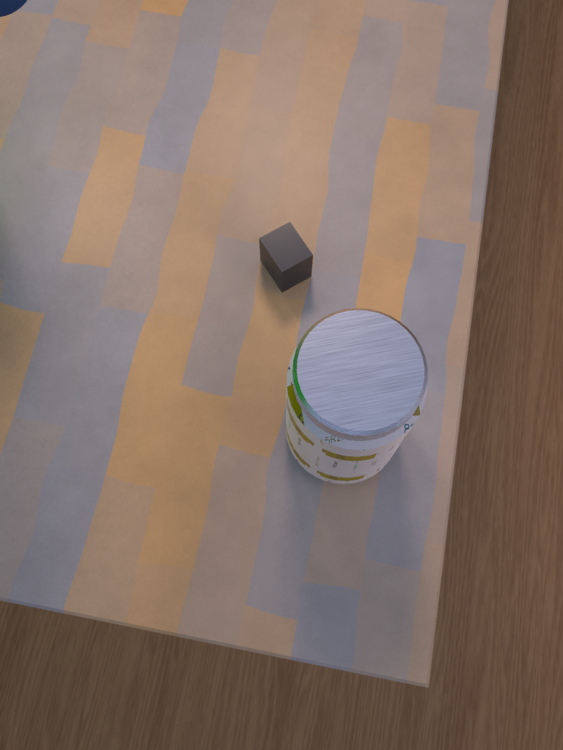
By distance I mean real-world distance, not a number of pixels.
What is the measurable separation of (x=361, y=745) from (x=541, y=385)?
597 mm

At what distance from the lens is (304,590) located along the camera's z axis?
448 millimetres

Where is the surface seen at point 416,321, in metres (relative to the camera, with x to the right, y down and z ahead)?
(0.094, -0.037, 0.505)

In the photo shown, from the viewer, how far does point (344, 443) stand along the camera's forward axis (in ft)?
1.21

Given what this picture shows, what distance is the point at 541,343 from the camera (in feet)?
3.86

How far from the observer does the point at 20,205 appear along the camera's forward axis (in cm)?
53.5

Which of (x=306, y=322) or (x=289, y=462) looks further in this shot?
(x=306, y=322)

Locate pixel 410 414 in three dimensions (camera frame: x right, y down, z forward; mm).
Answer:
(63, 19, 357)

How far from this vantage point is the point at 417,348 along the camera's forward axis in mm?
366

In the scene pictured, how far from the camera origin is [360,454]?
38.1 cm

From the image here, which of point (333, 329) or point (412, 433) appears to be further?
point (412, 433)

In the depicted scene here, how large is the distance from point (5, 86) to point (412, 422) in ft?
1.40

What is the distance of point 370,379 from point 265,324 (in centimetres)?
15.8

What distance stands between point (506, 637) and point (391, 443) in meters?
0.79

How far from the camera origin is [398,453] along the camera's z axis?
476 mm

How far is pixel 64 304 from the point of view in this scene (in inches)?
20.08

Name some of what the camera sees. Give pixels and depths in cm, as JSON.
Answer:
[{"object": "block", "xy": [286, 256], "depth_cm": 48.6}]
